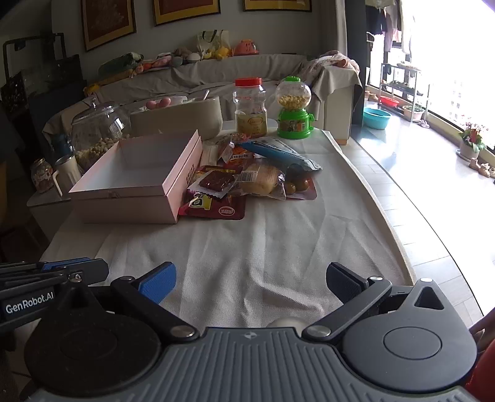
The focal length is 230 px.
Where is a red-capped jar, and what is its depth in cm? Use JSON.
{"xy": [250, 108], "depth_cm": 51.8}
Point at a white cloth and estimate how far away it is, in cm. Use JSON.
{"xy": [247, 247], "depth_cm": 27.8}
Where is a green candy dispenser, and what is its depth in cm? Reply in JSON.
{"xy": [293, 108], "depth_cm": 50.7}
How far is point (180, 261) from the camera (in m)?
0.27
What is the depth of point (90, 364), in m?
0.04
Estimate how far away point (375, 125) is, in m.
2.15
